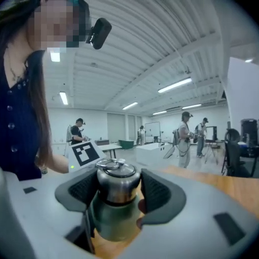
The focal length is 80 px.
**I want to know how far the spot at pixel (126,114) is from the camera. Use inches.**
about 208.8 in

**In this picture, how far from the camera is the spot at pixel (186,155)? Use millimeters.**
about 1485 mm

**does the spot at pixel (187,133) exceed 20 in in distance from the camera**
yes

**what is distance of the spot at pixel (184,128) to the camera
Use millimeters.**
about 1433 mm

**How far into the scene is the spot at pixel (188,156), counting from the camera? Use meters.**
about 1.488 m

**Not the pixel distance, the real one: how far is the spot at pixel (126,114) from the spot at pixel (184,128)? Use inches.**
about 166.5 in

